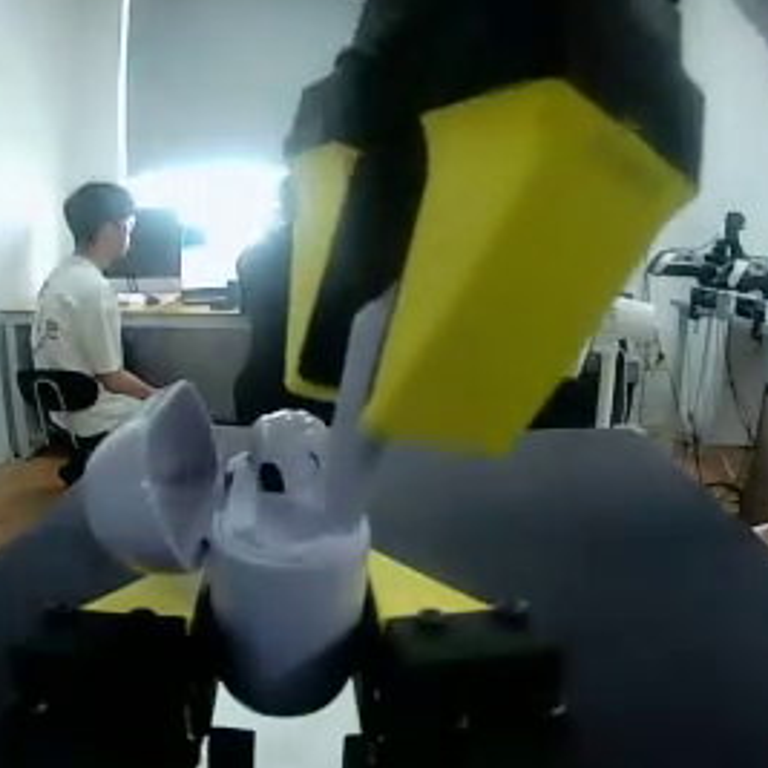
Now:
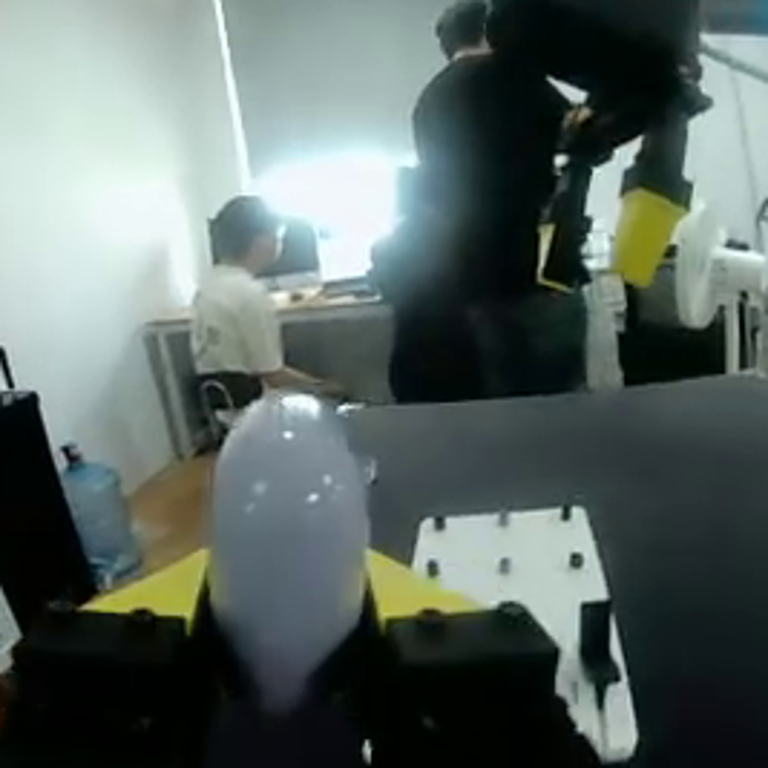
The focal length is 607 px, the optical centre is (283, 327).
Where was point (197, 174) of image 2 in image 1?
[72, 162]
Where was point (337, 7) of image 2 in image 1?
[244, 11]
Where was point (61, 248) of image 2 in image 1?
out of view
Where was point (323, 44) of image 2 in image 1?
[222, 47]
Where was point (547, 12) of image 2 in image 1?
moved
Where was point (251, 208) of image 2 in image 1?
[104, 195]
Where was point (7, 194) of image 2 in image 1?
out of view
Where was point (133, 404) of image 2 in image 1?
out of view
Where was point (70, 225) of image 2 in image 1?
out of view
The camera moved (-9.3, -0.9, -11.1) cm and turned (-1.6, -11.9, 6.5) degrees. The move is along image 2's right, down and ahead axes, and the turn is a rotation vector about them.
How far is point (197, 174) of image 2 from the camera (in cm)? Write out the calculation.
Same point in image 1: (72, 162)
Lens distortion: too large to triangulate
Estimated depth ~ 322.8 cm
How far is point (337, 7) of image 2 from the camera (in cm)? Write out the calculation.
Same point in image 1: (244, 11)
Lens distortion: too large to triangulate
Estimated depth ~ 281.3 cm
